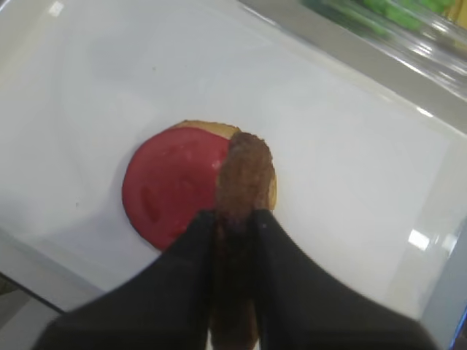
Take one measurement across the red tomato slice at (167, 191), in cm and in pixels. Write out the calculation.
Physical span ≈ 8.3 cm
Endpoints: (150, 243), (193, 120)
Span in the image = √((193 − 150)² + (243 − 120)²) = 130 px
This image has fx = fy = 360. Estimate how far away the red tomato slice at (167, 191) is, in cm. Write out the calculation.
Depth = focal length × physical span / span in the image = 360 × 8.3 / 130 = 23.0 cm
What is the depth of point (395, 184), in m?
0.264
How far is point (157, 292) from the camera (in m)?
0.068
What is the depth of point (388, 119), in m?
0.270
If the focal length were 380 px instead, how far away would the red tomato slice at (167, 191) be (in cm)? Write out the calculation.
Depth = focal length × physical span / span in the image = 380 × 8.3 / 130 = 24.3 cm
